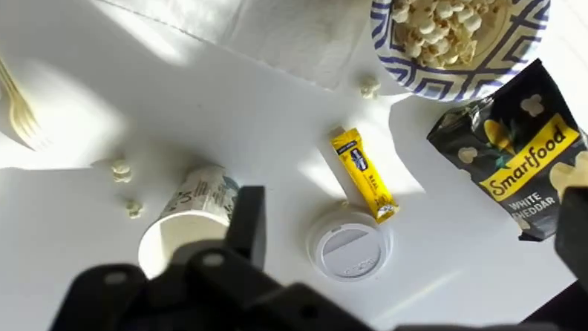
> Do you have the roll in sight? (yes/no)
No
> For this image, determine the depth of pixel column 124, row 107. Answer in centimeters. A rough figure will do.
51 cm
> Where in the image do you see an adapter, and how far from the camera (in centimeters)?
Not in this picture
